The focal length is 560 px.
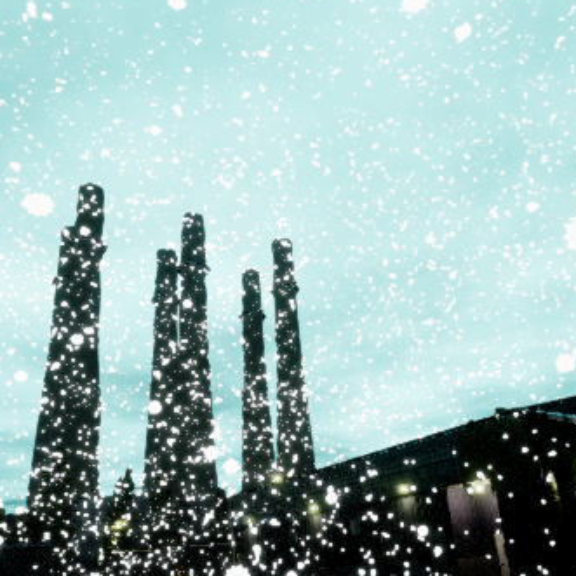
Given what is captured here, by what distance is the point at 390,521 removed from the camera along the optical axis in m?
29.2

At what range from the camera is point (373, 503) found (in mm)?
30750

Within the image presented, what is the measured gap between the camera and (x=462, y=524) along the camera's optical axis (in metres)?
25.9

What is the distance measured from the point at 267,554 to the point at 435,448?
1910 centimetres

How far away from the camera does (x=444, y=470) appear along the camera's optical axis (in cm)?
2690

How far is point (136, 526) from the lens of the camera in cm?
7489

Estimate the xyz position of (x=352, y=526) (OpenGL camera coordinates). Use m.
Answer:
(3.97, -14.77, -31.89)

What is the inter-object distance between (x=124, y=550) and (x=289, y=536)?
41.2 m

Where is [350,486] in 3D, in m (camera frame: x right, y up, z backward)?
(3.98, -12.70, -33.09)

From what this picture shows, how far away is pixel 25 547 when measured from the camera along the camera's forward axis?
18.4 m

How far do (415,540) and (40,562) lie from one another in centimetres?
1794

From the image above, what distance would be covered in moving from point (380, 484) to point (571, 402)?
11482mm

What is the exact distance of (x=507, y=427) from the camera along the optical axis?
23811 mm

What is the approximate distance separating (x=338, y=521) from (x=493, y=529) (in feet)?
35.0

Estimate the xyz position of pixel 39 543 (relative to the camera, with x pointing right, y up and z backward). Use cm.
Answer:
(-840, -893, -1872)

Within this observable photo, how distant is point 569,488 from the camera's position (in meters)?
23.6

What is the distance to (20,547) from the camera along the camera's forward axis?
60.3ft
